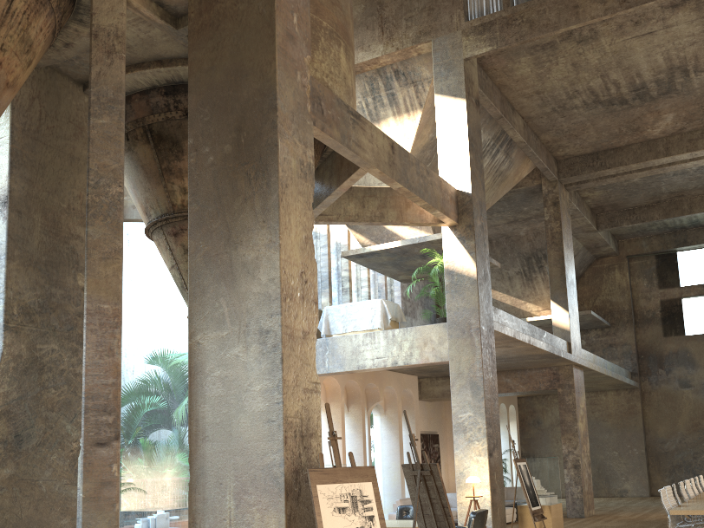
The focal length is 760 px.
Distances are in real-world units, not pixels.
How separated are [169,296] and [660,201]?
4074 cm

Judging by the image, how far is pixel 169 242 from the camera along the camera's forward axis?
10.4 metres

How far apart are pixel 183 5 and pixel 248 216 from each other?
2.75 meters

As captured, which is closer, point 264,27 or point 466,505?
point 264,27

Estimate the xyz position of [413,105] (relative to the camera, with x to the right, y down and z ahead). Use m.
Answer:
(1.25, -3.18, 15.78)

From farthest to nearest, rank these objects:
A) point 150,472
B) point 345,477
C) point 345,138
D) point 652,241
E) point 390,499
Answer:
point 150,472 → point 652,241 → point 390,499 → point 345,138 → point 345,477

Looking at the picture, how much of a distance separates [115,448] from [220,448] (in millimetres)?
924

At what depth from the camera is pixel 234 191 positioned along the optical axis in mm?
7350

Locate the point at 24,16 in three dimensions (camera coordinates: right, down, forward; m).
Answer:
(-2.98, -2.23, 7.22)

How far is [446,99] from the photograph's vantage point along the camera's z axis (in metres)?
14.4

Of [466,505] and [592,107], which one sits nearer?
[466,505]

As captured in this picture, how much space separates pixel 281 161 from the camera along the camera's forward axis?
7.19 meters

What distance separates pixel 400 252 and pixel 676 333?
581 inches

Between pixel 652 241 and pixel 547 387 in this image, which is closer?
pixel 547 387

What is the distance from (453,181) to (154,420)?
4248 centimetres

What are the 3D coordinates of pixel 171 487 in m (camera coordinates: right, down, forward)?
(-11.49, 14.18, 47.32)

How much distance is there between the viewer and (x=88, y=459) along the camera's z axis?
6.61 metres

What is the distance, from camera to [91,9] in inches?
304

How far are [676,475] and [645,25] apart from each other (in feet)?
57.4

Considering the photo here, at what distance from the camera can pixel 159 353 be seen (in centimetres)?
5571

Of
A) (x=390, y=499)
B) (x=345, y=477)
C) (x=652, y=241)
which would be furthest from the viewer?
(x=652, y=241)

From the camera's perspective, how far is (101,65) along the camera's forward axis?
7.58 meters

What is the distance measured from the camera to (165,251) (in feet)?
34.7
